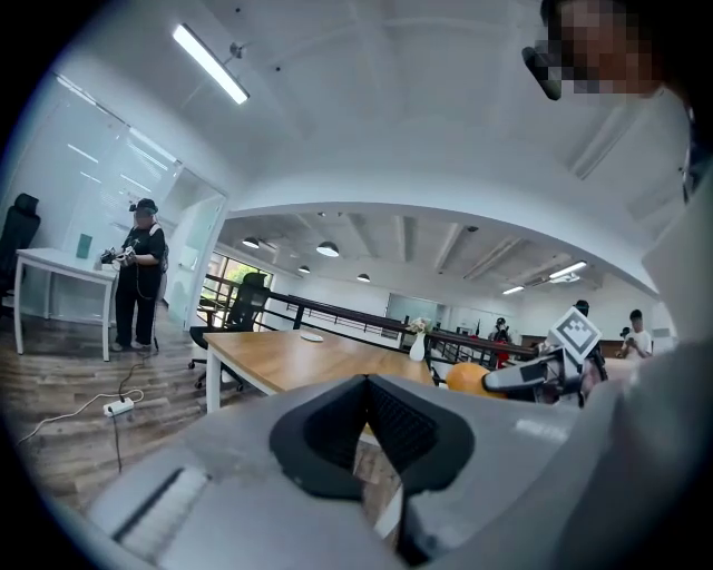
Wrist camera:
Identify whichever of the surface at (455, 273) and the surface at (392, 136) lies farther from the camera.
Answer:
the surface at (455, 273)
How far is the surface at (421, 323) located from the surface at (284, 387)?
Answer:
0.9 m
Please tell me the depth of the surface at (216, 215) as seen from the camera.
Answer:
2.3 m
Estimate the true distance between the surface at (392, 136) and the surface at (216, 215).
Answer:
3.1 m
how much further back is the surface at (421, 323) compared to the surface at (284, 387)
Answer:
0.7 m
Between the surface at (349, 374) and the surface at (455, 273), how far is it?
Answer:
6.5 m
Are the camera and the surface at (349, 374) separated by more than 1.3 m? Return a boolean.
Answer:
false
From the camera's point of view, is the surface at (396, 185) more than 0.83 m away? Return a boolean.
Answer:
true
